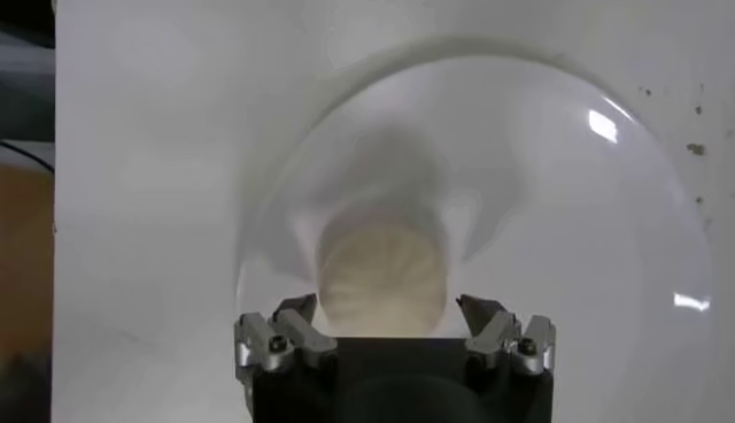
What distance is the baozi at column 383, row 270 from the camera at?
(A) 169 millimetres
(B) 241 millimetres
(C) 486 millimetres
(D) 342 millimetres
B
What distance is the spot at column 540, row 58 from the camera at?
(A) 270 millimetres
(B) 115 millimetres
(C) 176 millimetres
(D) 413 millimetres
A
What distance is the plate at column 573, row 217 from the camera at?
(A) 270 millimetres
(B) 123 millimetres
A
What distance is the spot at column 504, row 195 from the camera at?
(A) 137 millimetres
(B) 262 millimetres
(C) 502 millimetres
B
